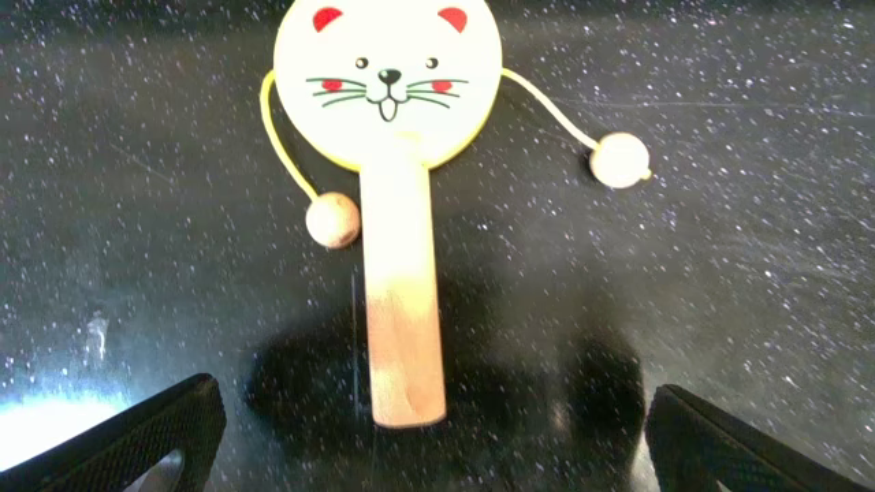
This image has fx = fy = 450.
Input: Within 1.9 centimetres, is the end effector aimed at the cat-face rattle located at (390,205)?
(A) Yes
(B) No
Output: (B) No
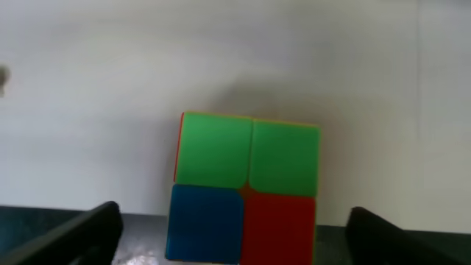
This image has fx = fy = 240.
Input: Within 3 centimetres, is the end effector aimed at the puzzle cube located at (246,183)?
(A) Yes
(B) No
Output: (A) Yes
